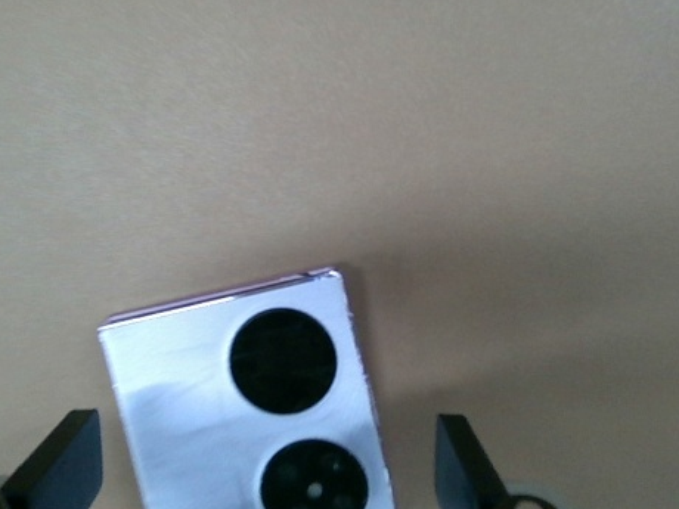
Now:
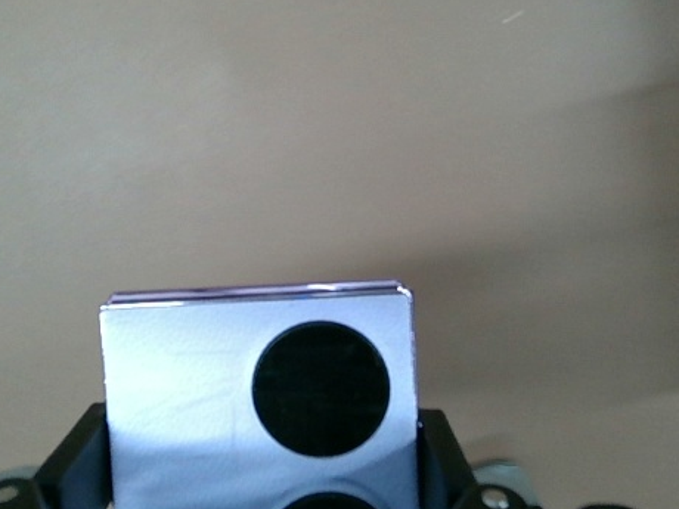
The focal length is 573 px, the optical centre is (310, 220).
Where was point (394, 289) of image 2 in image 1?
moved
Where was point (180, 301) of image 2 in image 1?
moved
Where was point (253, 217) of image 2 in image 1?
[349, 73]
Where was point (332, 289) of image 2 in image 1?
moved
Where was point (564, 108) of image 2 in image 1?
out of view
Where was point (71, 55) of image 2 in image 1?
out of view
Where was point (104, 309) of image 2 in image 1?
moved
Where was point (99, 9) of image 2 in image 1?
out of view
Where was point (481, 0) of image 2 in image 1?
out of view
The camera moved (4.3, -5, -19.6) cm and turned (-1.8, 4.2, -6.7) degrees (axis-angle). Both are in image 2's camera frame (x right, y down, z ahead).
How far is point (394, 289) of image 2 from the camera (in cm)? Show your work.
In image 1: it moved, so can't triangulate
Depth by eye ≈ 13.5 cm
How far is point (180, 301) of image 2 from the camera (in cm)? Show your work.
In image 1: it moved, so can't triangulate
Depth by eye ≈ 13.7 cm
